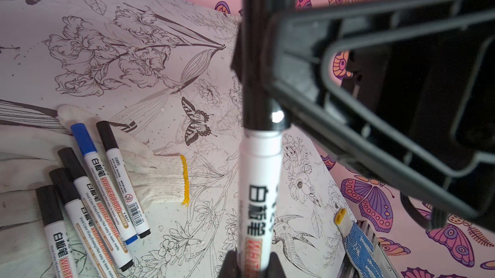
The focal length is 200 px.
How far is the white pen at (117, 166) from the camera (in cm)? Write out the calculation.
Real size ≈ 13.7 cm
Edge pixels: (100, 121), (145, 236)
Apparent size = sqrt((145 - 100)^2 + (236 - 121)^2) = 123 px
Depth = focal length * real size / apparent size = 200 * 13.7 / 123 = 22.3 cm
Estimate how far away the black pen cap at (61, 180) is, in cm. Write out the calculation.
Real size ≈ 3.4 cm
Edge pixels: (56, 169), (71, 201)
Apparent size = sqrt((71 - 56)^2 + (201 - 169)^2) = 35 px
Depth = focal length * real size / apparent size = 200 * 3.4 / 35 = 19.4 cm
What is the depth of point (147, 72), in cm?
33.0
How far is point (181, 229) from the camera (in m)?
0.27
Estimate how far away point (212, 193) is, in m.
0.32
